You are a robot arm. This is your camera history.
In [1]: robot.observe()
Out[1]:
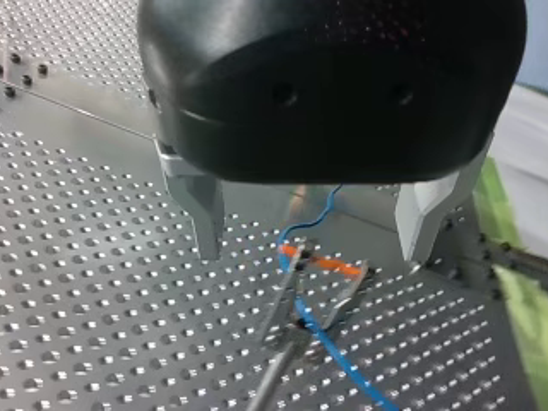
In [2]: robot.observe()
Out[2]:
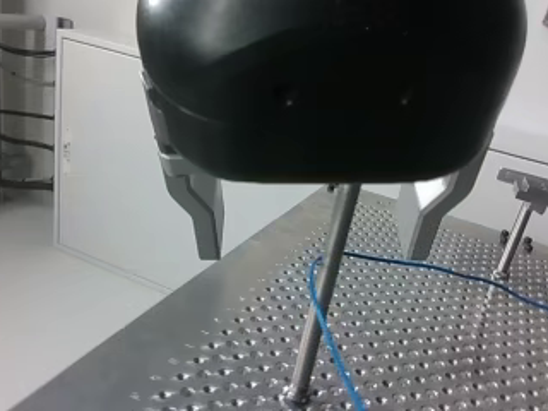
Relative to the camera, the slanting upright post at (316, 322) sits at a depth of 12.3 inches.
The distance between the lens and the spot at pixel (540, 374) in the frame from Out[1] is 17.0 inches.
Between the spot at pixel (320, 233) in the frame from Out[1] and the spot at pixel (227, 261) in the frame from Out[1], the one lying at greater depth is the spot at pixel (320, 233) in the frame from Out[1].
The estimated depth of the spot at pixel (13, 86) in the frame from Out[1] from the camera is 20.1 inches.
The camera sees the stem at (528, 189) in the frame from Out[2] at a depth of 19.5 inches.
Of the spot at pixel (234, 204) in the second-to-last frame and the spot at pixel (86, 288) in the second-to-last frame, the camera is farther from the spot at pixel (234, 204) in the second-to-last frame.
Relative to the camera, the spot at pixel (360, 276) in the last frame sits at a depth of 20.2 inches.
